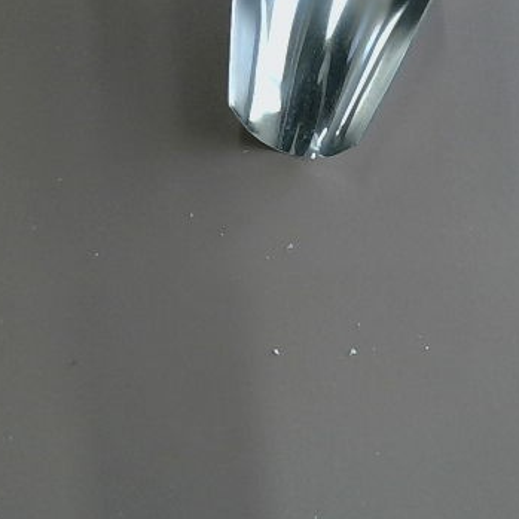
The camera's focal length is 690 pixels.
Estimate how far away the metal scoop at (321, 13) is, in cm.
32.7
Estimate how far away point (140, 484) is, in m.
0.359
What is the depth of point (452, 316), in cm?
35.3
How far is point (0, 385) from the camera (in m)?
0.362
